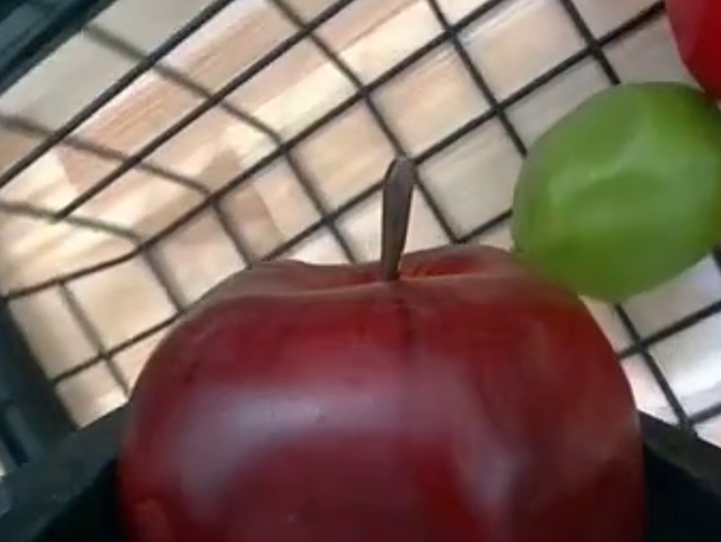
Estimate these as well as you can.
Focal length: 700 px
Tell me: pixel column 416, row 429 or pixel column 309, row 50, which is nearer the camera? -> pixel column 416, row 429
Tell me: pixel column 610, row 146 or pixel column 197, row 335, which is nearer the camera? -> pixel column 197, row 335
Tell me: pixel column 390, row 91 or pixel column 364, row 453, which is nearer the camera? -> pixel column 364, row 453
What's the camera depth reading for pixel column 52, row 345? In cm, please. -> 23.3
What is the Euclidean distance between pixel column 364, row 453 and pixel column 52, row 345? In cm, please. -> 19.7
